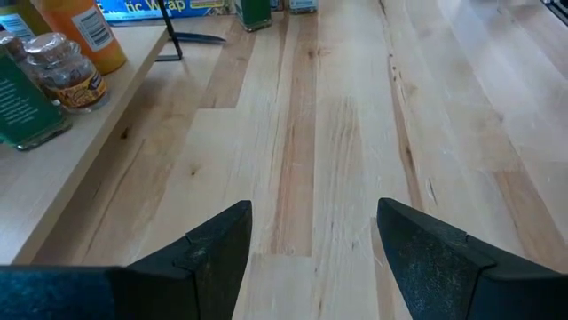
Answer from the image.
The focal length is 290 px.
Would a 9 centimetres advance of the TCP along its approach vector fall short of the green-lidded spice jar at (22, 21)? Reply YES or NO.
YES

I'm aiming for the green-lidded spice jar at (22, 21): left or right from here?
left

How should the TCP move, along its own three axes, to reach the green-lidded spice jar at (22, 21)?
22.1 centimetres left, then 8.3 centimetres up, then 15.5 centimetres forward

